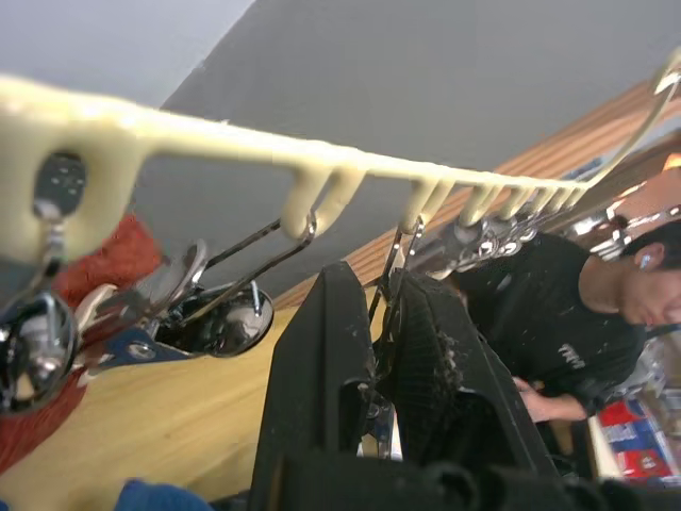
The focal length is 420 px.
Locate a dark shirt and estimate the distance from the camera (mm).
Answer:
[553, 320], 947 mm

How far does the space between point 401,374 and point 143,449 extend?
0.26m

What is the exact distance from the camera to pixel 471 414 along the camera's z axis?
6.3 cm

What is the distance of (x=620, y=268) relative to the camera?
0.88 metres

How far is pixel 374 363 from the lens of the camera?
6.6 cm

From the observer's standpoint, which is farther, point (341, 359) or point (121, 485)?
point (121, 485)

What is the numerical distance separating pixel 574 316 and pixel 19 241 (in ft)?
3.45

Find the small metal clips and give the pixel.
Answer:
[388, 281]

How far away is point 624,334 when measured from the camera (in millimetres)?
923

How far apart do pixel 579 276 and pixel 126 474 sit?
95.2 centimetres

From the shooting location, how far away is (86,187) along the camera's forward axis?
0.07 metres

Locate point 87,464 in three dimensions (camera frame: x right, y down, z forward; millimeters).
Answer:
(-152, 124, 246)

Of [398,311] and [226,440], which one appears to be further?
[226,440]

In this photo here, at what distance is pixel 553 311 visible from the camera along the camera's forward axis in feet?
3.10

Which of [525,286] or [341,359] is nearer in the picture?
[341,359]

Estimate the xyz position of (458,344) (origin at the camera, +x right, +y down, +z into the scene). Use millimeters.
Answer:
(19, 15, 70)

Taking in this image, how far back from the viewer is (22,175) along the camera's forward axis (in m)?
0.06

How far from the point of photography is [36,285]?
98 millimetres
